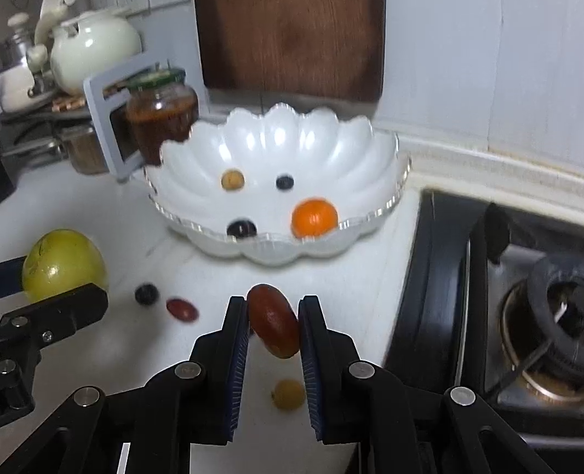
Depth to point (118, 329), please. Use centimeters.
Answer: 27 centimeters
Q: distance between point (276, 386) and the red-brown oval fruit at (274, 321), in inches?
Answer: 5 inches
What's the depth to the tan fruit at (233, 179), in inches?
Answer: 16 inches
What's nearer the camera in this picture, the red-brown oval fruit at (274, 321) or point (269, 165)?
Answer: the red-brown oval fruit at (274, 321)
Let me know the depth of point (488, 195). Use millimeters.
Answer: 396 millimeters
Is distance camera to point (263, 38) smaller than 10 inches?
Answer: no
